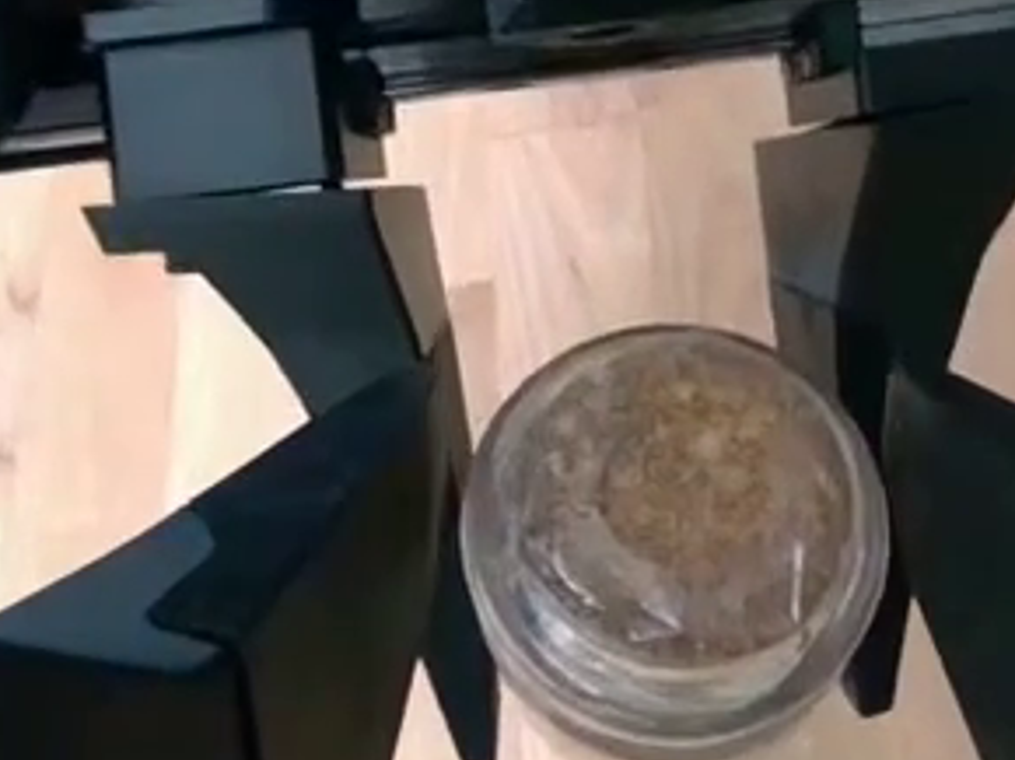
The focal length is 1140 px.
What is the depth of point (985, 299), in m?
0.288
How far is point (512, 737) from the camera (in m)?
0.264
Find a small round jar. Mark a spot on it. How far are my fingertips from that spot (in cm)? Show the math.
Where the fingertips would meet: pixel (663, 431), depth ≈ 11.0 cm
Small round jar: pixel (677, 534), depth ≈ 10.1 cm
Ahead = object depth - fingertip depth = 10.1 - 11.0 = -0.9 cm
Right of the fingertips ≈ 0.0 cm
Down from the fingertips ≈ 0.8 cm
Straight-line distance = √(ahead² + right² + down²) = √((-0.9)² + 0.0² + 0.8²) = 1.2 cm
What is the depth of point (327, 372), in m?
0.124
